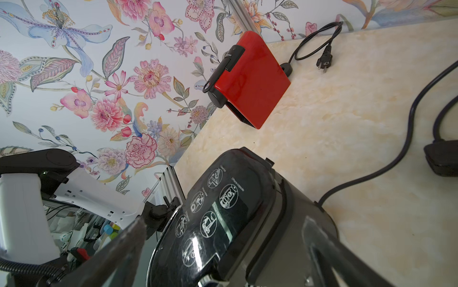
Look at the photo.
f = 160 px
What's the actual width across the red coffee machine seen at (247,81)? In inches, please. roughly 8.4 in
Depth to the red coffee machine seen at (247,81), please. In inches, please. 17.9 in from the camera.
